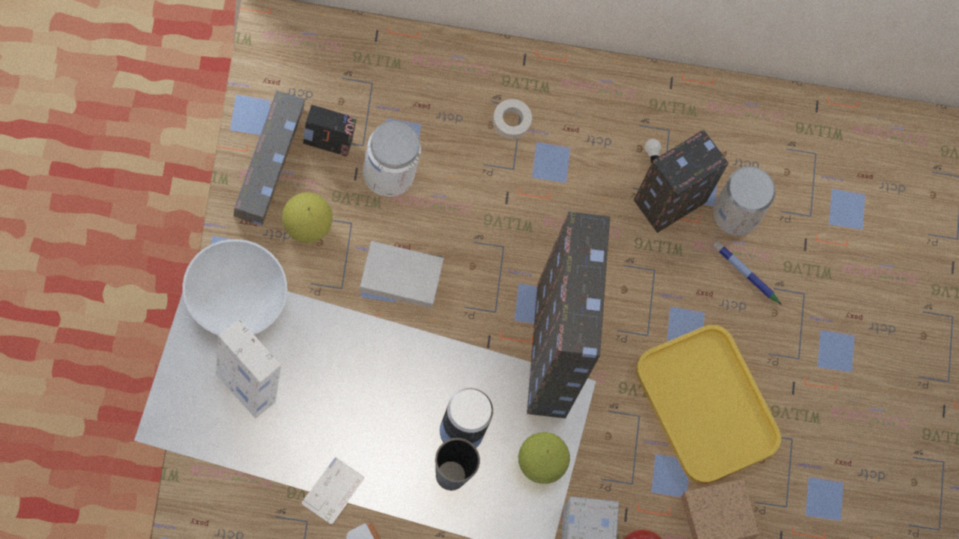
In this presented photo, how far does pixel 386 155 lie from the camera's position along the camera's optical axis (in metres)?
3.733

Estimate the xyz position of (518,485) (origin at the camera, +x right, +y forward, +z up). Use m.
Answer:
(0.056, 3.724, -0.315)

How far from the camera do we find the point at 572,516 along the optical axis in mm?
3651

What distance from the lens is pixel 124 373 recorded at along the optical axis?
14.673 feet

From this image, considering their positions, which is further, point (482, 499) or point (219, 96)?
point (219, 96)

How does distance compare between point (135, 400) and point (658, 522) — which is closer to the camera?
point (658, 522)

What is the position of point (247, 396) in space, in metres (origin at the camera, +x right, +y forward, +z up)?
(-0.331, 3.653, -0.181)

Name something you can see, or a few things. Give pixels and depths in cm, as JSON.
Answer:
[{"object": "marker", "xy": [745, 271], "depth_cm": 386.2}, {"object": "cup", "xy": [455, 463], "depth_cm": 371.9}]

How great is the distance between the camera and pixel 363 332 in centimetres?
377.3

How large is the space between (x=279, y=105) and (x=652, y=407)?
0.717 metres

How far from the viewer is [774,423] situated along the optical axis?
3.785m

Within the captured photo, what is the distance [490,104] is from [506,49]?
96 millimetres

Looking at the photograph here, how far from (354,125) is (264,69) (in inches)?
7.84

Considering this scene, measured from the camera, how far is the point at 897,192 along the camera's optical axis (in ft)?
12.949

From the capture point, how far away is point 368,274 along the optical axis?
378.0cm

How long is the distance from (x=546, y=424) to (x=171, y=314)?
3.300ft

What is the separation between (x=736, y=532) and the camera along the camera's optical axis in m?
3.706
